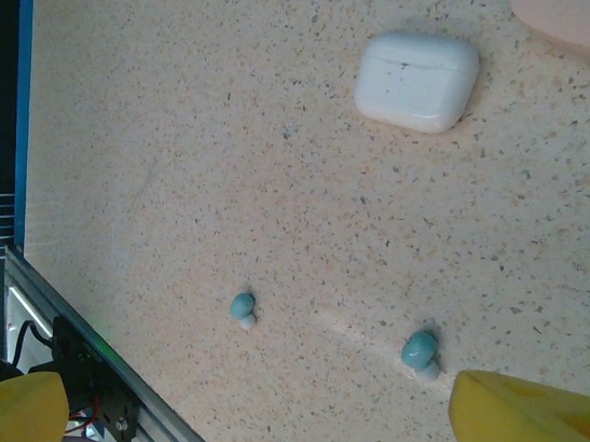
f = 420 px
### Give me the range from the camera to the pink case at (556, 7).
Roughly 16.2 centimeters

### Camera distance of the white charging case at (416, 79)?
Roughly 20.4 centimeters

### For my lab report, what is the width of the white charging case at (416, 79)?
Roughly 5.7 centimeters

